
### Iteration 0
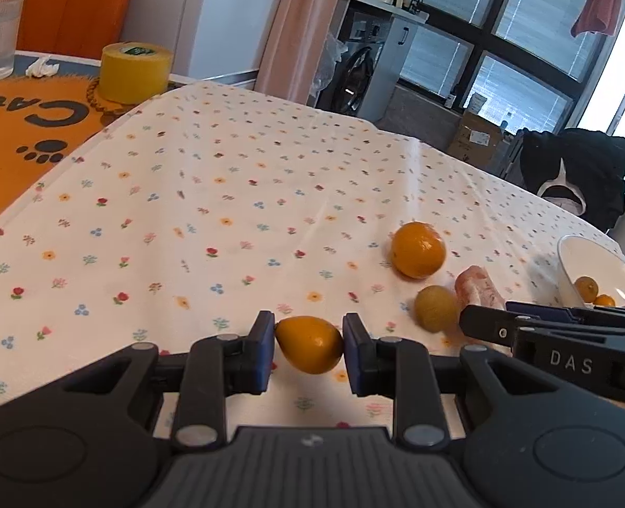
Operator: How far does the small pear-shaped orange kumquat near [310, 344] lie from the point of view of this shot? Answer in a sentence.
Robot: Looking through the camera, the small pear-shaped orange kumquat near [310, 344] is about 0.14 metres away.
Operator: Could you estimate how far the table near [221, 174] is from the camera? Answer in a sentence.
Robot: The distance from the camera to the table near [221, 174] comes out to 0.29 metres.

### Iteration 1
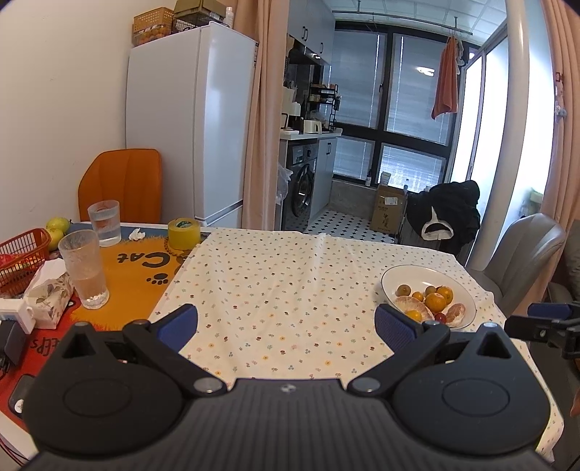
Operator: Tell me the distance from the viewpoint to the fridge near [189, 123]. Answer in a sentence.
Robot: The estimated depth of the fridge near [189, 123] from the camera is 0.96 metres.
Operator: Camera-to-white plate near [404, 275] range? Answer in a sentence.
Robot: Seen from the camera, the white plate near [404, 275] lies at a depth of 0.53 metres.
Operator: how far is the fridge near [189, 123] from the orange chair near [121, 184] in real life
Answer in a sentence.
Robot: A straight line from the orange chair near [121, 184] to the fridge near [189, 123] would be 0.42 metres long.
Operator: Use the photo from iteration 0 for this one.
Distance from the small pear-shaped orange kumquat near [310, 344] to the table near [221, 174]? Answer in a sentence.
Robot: As the crow flies, the table near [221, 174] to the small pear-shaped orange kumquat near [310, 344] is 0.19 metres.
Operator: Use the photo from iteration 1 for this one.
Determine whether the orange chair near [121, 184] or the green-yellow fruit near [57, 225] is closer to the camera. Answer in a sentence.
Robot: From the camera's viewpoint, the closer of the orange chair near [121, 184] and the green-yellow fruit near [57, 225] is the green-yellow fruit.
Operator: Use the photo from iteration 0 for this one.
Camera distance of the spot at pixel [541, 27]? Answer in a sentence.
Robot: Judging by eye, the spot at pixel [541, 27] is 1.97 metres from the camera.
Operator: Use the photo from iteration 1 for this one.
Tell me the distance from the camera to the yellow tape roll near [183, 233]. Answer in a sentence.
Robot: Measured from the camera, the yellow tape roll near [183, 233] is 0.58 metres away.
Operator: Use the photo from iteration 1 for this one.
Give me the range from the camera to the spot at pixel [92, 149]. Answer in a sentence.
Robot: The spot at pixel [92, 149] lies at roughly 0.97 metres from the camera.
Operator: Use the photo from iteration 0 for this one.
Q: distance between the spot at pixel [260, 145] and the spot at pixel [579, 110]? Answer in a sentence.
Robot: In the real scene, the spot at pixel [260, 145] and the spot at pixel [579, 110] are separated by 2.61 metres, point to point.
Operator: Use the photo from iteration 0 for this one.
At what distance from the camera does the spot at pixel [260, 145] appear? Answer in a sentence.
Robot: The spot at pixel [260, 145] sits 0.34 metres from the camera.
